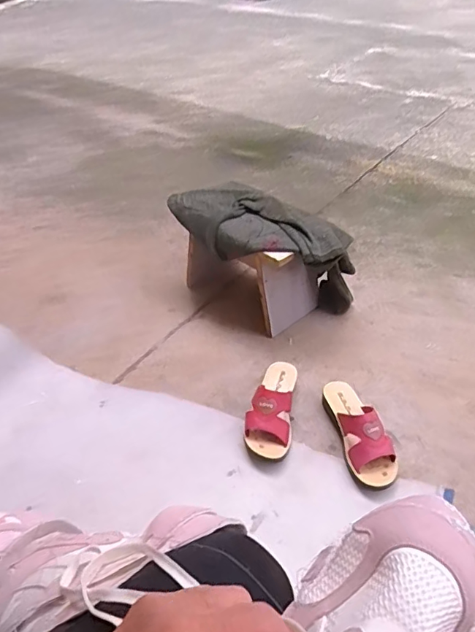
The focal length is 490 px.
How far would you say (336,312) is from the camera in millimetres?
1171

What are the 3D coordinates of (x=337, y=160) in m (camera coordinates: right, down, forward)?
(0.379, -0.586, 1.863)

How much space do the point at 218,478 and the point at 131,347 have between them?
401 millimetres

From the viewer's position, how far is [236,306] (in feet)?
4.038

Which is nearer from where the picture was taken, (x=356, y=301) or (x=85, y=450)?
(x=85, y=450)

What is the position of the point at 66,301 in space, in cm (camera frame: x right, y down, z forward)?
(-43.6, -3.6, 126.1)

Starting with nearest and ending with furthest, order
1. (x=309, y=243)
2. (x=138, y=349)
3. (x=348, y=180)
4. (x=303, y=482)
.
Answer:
1. (x=303, y=482)
2. (x=309, y=243)
3. (x=138, y=349)
4. (x=348, y=180)

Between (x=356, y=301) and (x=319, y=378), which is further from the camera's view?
(x=356, y=301)

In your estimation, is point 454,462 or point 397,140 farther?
point 397,140

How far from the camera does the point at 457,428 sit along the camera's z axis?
0.936 meters

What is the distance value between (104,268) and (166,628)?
1.239 meters

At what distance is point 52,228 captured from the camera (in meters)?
1.548

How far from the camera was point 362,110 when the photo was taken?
7.447ft

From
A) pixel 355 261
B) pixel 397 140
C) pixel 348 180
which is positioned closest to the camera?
pixel 355 261

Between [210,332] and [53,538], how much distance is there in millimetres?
724

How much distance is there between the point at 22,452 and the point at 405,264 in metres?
1.034

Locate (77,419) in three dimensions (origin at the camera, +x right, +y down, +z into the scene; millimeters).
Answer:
(-315, 204, 969)

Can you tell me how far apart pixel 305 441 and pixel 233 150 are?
4.420ft

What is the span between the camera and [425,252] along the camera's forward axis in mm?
1395

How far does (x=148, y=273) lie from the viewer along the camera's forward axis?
1.335 m

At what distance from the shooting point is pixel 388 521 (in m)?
0.306

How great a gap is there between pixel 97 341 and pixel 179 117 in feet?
4.732

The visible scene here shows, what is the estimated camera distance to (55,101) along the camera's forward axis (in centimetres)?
242.1
